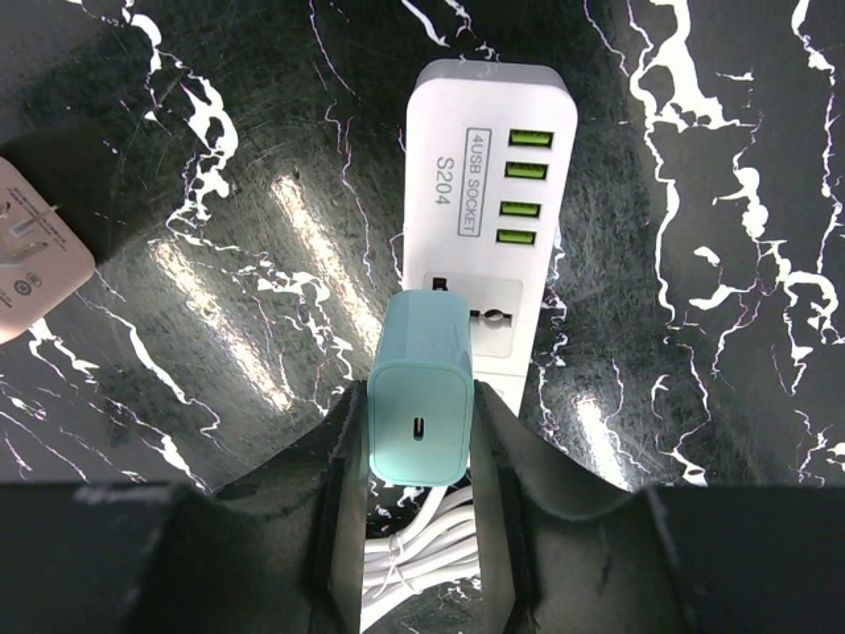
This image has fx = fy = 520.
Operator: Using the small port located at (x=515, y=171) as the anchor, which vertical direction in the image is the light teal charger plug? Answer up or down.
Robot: down
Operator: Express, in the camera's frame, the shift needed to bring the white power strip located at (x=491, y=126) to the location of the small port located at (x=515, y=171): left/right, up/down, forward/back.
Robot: 0.008 m to the right, then 0.010 m down, then 0.009 m forward
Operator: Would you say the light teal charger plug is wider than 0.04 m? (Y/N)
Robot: N
